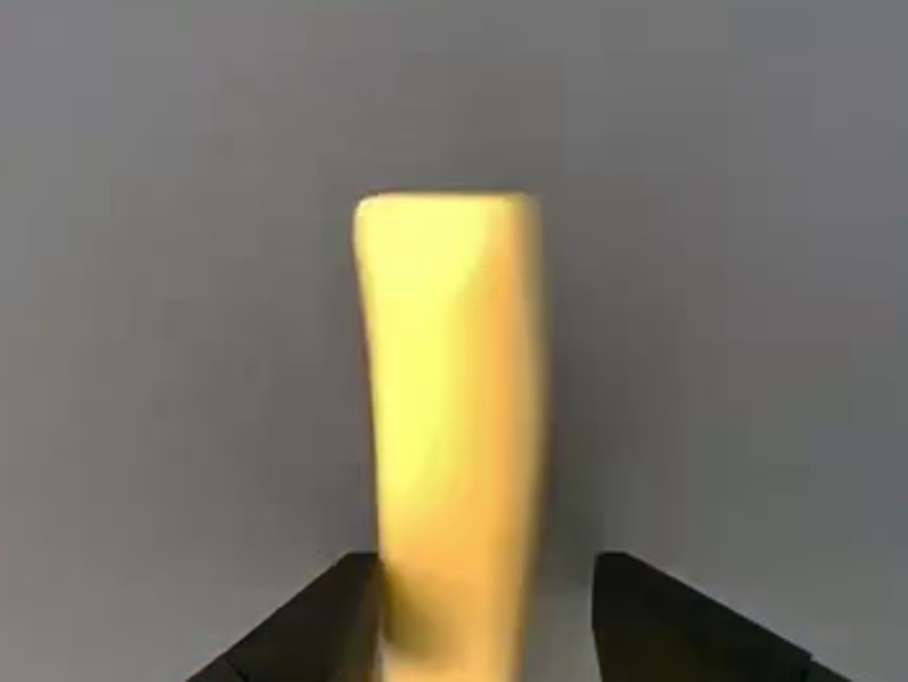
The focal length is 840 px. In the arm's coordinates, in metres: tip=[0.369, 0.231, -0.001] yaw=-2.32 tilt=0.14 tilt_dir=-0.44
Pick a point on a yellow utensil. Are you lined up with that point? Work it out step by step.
Yellow utensil: at (451, 433)
Going straight down, the gripper lands at: (483, 586)
Gap right in the picture ≈ -0.004 m
Gap up in the picture ≈ 0.022 m
Picture right, in the arm's axes = (cos(yaw), sin(yaw)) = (cos(-2.32), sin(-2.32)) = (-0.681, -0.732)
Picture up, in the arm's axes = (-sin(yaw), cos(yaw)) = (0.732, -0.681)
Move = gap right × picture right + gap up × picture up = -0.004 × (-0.681, -0.732) + 0.022 × (0.732, -0.681) = (0.019, -0.012) m
Target = tip + move = (0.369, 0.231) + (0.019, -0.012) = (0.388, 0.219) m
Length of the move = √(0.019² + (-0.012)²) = 0.022 m
Lined up (within 0.02 m)? 0.022 ≥ 0.02, so no
